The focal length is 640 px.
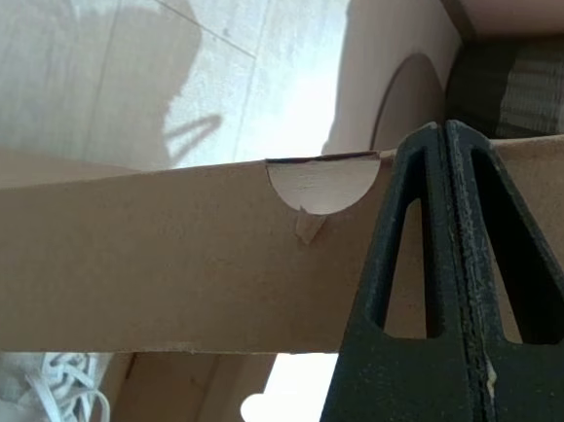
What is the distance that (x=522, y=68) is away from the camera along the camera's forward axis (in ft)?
3.887

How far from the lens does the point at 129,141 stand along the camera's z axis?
2.032ft

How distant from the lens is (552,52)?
116.1cm

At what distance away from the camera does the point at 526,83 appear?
46.15 inches
